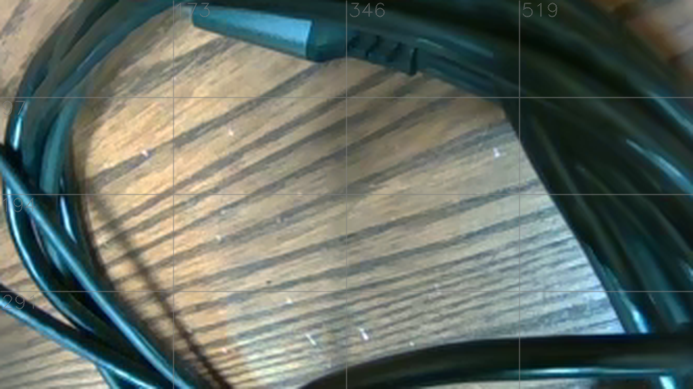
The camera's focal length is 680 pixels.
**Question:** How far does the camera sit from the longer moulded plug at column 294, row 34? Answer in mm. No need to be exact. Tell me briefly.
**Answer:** 96 mm or so.

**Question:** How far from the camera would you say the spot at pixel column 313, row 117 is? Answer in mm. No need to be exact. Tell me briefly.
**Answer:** I'd estimate 114 mm.

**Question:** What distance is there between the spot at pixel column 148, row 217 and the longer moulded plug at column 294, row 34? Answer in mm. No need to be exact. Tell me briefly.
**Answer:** It's about 62 mm.

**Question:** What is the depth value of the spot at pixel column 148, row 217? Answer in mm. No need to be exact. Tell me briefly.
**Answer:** Approximately 140 mm.

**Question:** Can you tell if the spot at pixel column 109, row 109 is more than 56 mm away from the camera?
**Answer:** Yes.

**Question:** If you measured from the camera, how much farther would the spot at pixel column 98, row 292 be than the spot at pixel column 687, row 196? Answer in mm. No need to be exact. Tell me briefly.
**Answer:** Around 58 mm deeper.

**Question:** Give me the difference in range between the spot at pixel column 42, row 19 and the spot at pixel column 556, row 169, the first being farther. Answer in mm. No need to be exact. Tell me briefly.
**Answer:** The gap is 34 mm.

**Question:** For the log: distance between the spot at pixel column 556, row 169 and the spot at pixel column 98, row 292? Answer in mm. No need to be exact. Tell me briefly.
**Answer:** roughly 97 mm

